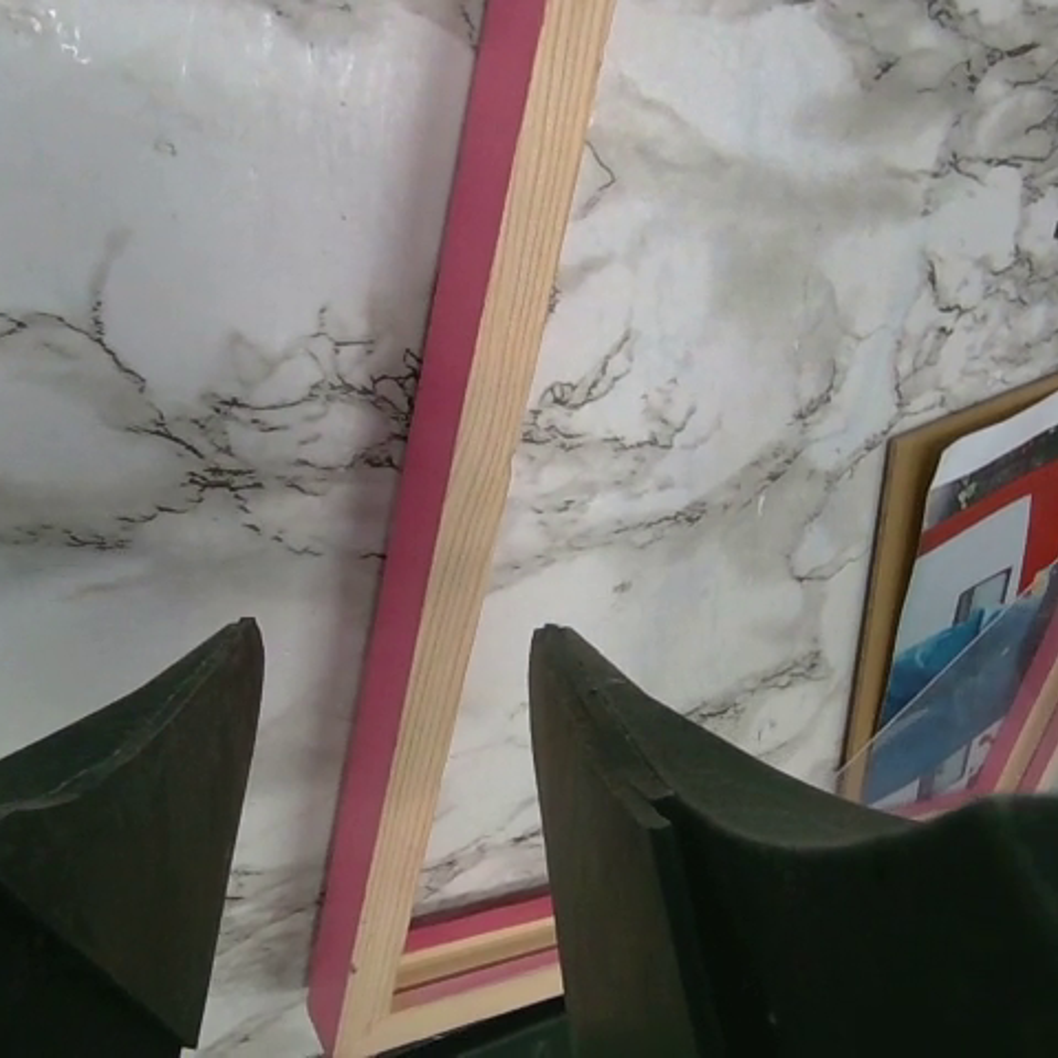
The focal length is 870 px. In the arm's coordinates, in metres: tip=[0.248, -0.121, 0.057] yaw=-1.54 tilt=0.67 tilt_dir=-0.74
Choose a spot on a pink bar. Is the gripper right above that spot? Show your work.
Pink bar: at (439, 391)
Going straight down, the gripper lands at: (306, 551)
Error right in the picture: about 0.026 m
Error up in the picture: about 0.034 m
Picture right, in the arm's axes = (cos(yaw), sin(yaw)) = (cos(-1.54), sin(-1.54)) = (0.031, -1.000)
Picture up, in the arm's axes = (-sin(yaw), cos(yaw)) = (1.000, 0.031)
Move = error right * picture right + error up * picture up = 0.026 * (0.031, -1.000) + 0.034 * (1.000, 0.031) = (0.035, -0.025) m
Target = tip + move = (0.248, -0.121) + (0.035, -0.025) = (0.283, -0.146) m
Length of the move = sqrt(0.035^2 + (-0.025)^2) = 0.043 m
Lined up (within 0.02 m)? 0.043 >= 0.02, so no
